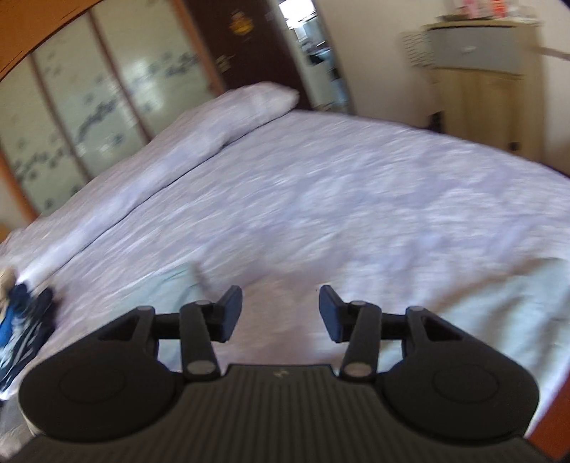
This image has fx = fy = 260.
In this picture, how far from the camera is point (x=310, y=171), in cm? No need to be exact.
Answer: 51cm
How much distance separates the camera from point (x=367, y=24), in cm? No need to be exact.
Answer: 130cm
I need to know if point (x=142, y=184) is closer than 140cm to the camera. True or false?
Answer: true
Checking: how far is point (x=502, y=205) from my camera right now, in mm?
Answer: 246mm
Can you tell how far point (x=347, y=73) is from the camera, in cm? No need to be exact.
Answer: 182cm
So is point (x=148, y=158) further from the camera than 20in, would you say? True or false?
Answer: true
